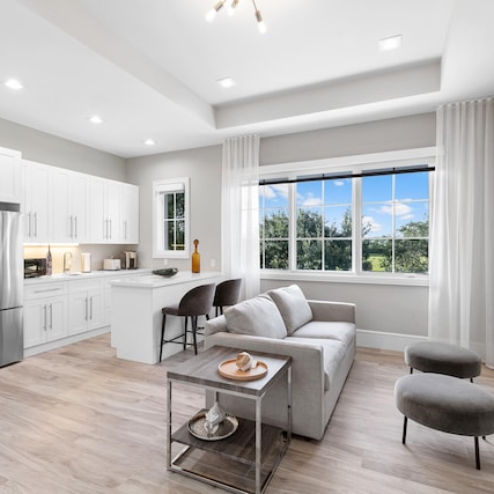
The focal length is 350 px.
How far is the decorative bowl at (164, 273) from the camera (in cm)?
439.5
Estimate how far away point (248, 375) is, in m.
1.939
